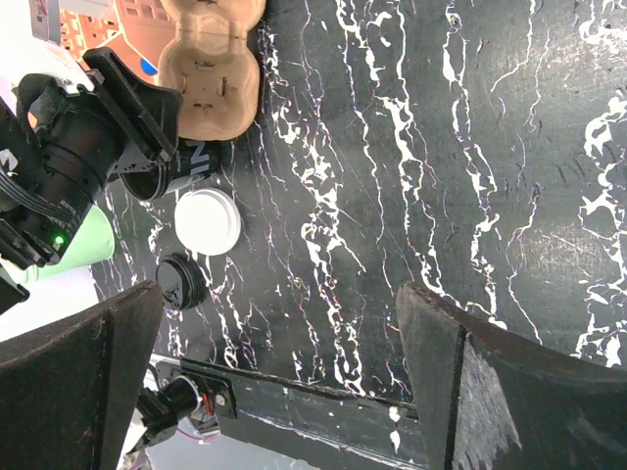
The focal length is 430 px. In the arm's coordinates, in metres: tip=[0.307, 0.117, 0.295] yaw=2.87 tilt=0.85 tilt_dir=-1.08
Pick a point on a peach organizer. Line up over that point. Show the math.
Peach organizer: at (186, 38)
Spot straight below the gripper: (490, 182)
Error right in the image ≈ -0.288 m
Error up in the image ≈ 0.129 m
Image right, in the arm's axes = (cos(yaw), sin(yaw)) = (cos(2.87), sin(2.87)) = (-0.963, 0.268)
Image up, in the arm's axes = (-sin(yaw), cos(yaw)) = (-0.268, -0.963)
Move = error right × image right + error up × image up = -0.288 × (-0.963, 0.268) + 0.129 × (-0.268, -0.963) = (0.243, -0.201) m
Goal = tip + move = (0.307, 0.117) + (0.243, -0.201) = (0.550, -0.084) m
Length of the move = √(0.243² + (-0.201)²) = 0.315 m
Lined up before moving (within 0.02 m)? 0.315 ≥ 0.02, so no
